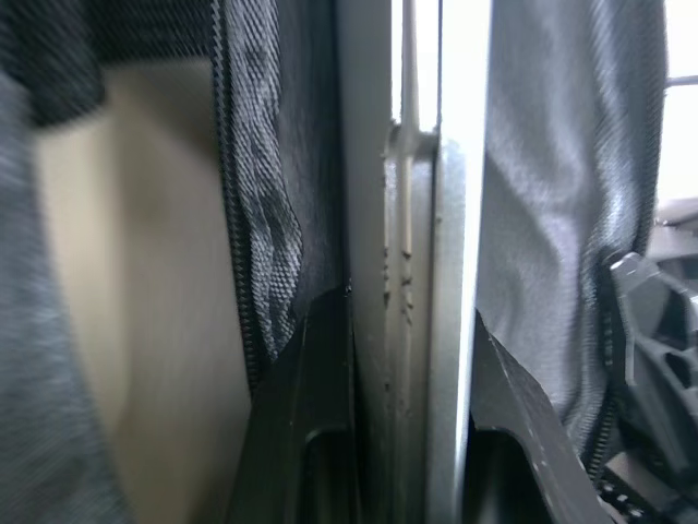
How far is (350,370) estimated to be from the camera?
0.07m

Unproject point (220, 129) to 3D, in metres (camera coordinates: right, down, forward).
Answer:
(-0.022, -0.023, 0.074)

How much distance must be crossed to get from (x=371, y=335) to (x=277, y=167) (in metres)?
0.04

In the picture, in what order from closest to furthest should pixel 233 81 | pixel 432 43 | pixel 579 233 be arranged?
pixel 432 43 → pixel 233 81 → pixel 579 233

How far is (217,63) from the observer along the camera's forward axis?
0.07m

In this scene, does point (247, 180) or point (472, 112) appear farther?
point (247, 180)

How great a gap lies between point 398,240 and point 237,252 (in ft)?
0.12

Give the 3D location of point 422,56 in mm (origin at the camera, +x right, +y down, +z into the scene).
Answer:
(9, -24, 51)

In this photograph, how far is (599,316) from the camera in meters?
0.14

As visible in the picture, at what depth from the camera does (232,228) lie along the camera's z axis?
0.260 ft

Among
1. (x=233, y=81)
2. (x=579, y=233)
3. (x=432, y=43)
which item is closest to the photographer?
(x=432, y=43)

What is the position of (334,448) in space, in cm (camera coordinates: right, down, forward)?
(-0.2, 2.6, 6.0)

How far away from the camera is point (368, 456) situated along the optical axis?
0.07m

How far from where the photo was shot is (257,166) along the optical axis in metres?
0.08

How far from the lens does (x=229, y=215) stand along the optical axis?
0.08 metres

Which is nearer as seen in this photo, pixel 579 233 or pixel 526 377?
pixel 526 377

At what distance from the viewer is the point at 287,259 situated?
3.27 inches

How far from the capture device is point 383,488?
0.06m

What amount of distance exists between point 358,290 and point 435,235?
18 millimetres

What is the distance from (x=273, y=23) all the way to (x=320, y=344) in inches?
2.14

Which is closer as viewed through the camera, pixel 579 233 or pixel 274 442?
pixel 274 442

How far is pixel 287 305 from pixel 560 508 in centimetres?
5.5

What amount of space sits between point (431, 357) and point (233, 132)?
5.0 cm
